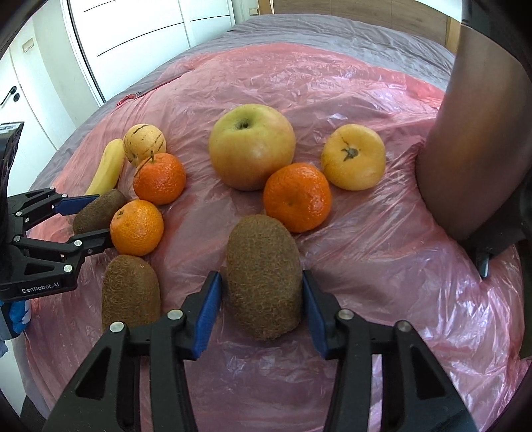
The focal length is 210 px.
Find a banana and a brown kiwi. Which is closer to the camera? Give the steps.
Banana: pixel (109, 168), depth ≈ 18.6 cm
Brown kiwi: pixel (265, 275), depth ≈ 9.8 cm
Comparison: 9.8 < 18.6
Answer: brown kiwi
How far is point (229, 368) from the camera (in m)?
0.085
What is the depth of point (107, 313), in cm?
9.0
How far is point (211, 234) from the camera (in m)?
0.137
